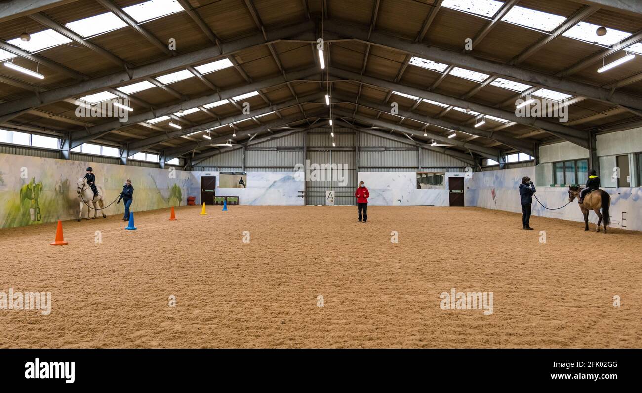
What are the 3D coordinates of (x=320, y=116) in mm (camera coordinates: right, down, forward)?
(-65, -7032, 28062)

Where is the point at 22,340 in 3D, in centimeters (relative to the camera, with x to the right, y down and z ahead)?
(-273, 132, 292)

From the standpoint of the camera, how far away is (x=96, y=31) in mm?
9680

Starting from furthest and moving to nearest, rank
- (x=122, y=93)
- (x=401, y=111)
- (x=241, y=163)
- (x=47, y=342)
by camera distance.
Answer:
(x=241, y=163)
(x=401, y=111)
(x=122, y=93)
(x=47, y=342)

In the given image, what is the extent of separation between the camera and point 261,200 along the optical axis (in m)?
29.9

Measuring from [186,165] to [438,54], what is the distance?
2548 cm

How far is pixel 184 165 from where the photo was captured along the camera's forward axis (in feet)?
101

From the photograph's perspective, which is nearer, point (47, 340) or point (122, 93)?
point (47, 340)

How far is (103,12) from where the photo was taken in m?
8.88

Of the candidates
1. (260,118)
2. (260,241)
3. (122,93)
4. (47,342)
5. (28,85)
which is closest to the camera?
(47,342)

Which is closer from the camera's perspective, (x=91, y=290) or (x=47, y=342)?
(x=47, y=342)

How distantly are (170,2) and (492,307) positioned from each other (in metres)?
10.9

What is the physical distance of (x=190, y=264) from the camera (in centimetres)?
617

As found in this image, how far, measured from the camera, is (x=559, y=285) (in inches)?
188

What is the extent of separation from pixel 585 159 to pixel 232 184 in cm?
2586

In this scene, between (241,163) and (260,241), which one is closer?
(260,241)

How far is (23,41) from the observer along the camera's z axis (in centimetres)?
927

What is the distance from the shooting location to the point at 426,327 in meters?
3.23

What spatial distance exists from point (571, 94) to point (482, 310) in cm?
1197

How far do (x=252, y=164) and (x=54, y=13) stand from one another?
22.4 metres

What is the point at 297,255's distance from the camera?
23.1ft

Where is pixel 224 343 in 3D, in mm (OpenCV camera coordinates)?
(-861, 1314, 2861)

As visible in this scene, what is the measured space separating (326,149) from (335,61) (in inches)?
555
